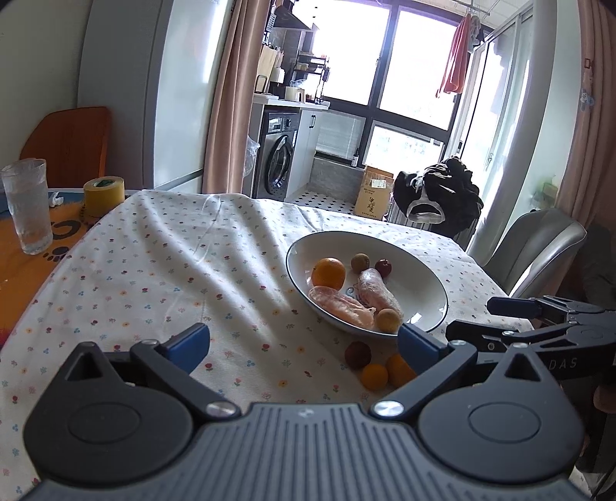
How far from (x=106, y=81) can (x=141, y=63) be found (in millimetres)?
208

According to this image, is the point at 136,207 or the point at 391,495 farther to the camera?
the point at 136,207

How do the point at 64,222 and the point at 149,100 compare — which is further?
the point at 149,100

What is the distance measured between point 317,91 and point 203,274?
273.3cm

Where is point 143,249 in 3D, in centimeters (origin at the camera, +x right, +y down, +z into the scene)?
(-22.0, -1.1, 34.8)

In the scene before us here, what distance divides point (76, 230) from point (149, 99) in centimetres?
63.6

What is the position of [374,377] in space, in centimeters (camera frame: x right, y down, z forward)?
(6.3, 10.7, 23.5)

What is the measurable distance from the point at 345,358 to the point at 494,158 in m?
1.621

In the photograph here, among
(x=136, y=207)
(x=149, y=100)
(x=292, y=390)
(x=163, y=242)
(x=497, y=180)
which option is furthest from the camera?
(x=497, y=180)

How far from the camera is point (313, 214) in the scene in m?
0.553

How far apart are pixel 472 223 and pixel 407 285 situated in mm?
1108

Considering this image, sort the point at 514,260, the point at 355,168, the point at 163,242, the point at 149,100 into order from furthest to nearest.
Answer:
1. the point at 355,168
2. the point at 514,260
3. the point at 149,100
4. the point at 163,242

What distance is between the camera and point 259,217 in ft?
1.558

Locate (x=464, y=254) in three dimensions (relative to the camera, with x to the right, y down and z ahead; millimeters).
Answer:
(349, -5, 557)

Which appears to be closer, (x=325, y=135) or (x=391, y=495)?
(x=391, y=495)

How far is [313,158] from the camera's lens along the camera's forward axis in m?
2.776

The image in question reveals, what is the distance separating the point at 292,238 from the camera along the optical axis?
1.500 feet

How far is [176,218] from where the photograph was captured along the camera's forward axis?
1.448ft

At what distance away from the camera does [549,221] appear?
35.33 inches

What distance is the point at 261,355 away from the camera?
0.250 metres

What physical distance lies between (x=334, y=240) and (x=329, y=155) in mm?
2671

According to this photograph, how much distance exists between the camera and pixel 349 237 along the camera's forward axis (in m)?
0.419

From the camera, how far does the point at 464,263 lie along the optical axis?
1.685 feet
